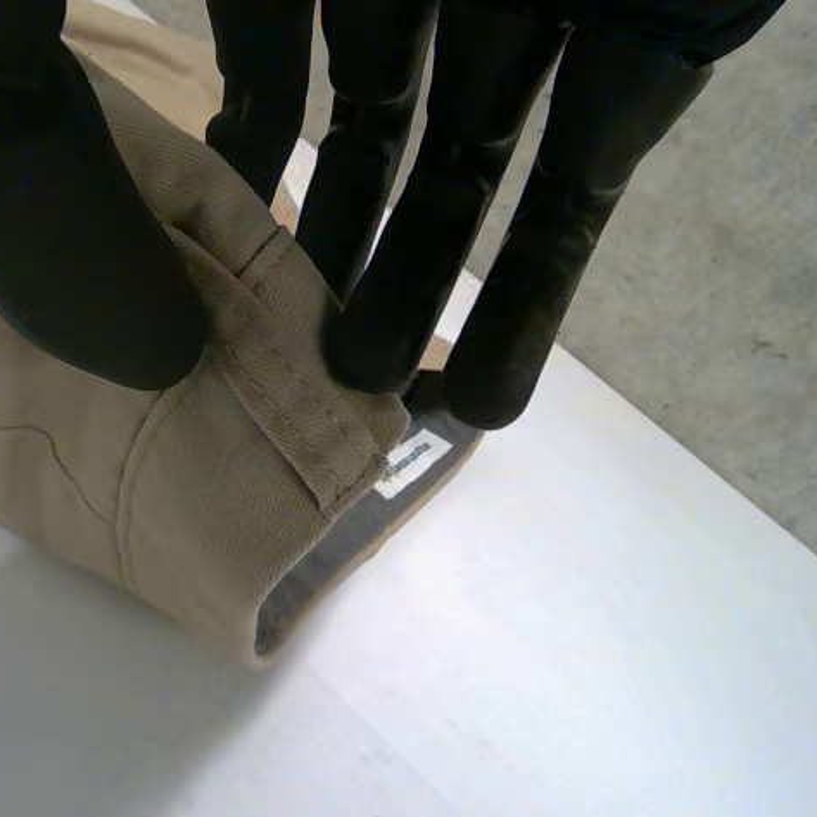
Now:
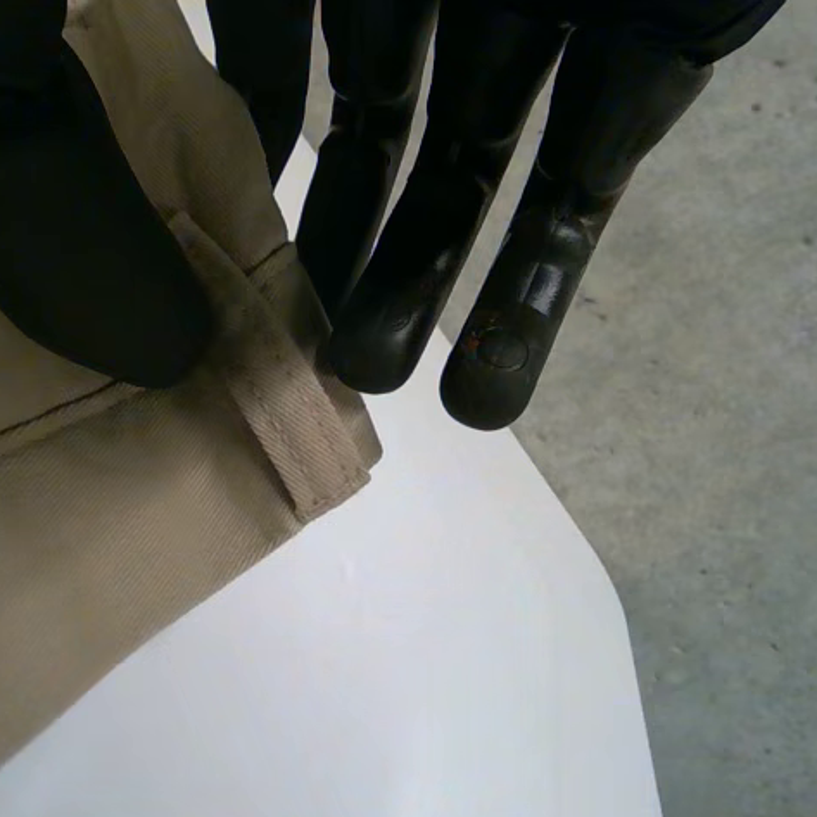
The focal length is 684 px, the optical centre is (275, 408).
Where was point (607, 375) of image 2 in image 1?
[802, 407]
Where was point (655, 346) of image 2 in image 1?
out of view
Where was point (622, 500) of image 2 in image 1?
out of view
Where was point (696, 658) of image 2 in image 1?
out of view
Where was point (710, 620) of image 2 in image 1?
out of view
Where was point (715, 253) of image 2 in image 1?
out of view
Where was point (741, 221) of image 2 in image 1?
out of view
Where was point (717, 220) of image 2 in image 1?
out of view
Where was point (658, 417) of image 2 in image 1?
out of view
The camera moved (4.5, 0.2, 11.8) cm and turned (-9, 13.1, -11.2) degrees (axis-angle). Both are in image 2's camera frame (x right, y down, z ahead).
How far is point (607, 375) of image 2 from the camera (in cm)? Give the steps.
In image 1: (802, 407)
Lens distortion: too large to triangulate
Depth ≈ 55.0 cm
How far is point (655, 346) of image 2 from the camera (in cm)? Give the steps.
In image 1: out of view, so can't triangulate
Depth ≈ 53.0 cm
